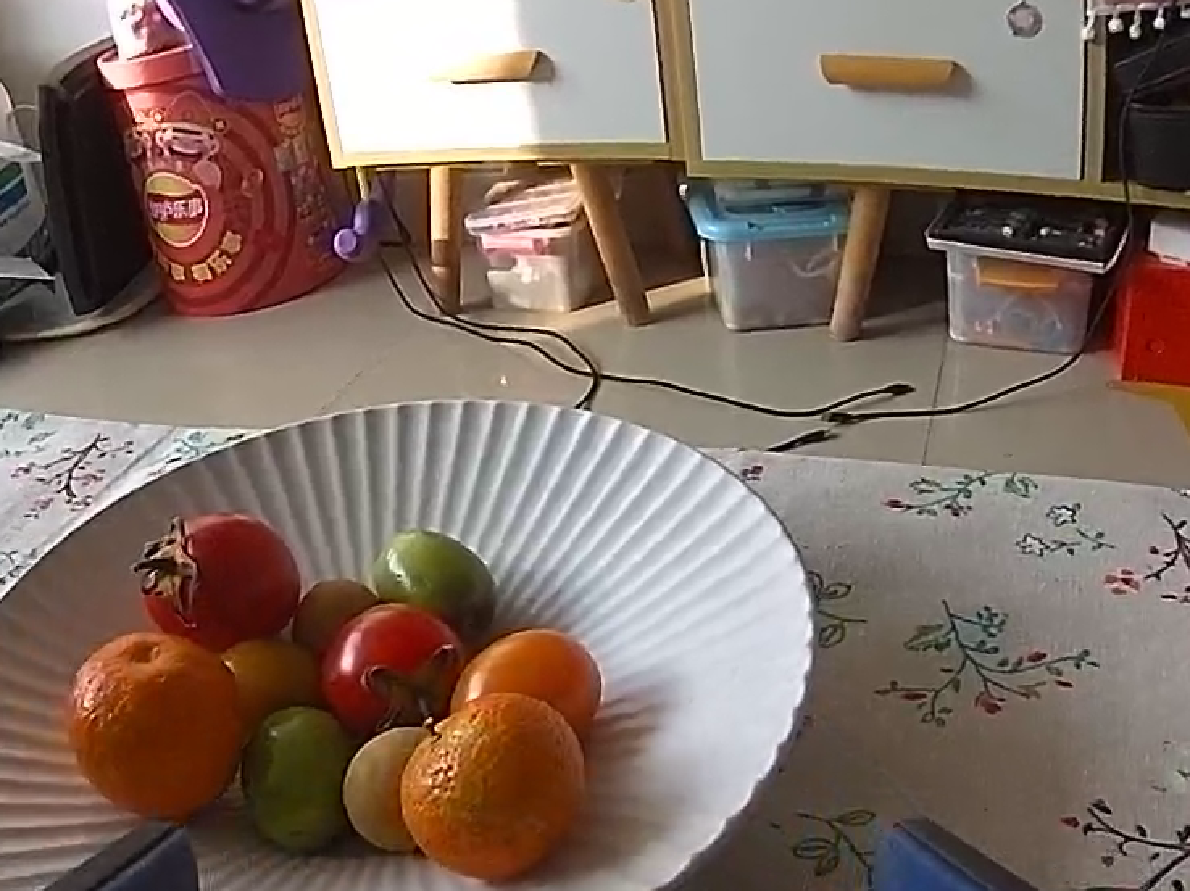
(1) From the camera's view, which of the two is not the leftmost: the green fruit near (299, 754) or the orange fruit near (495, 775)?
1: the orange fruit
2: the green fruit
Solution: 1
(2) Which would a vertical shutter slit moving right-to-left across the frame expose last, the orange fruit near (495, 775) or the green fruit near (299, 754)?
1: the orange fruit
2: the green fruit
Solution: 2
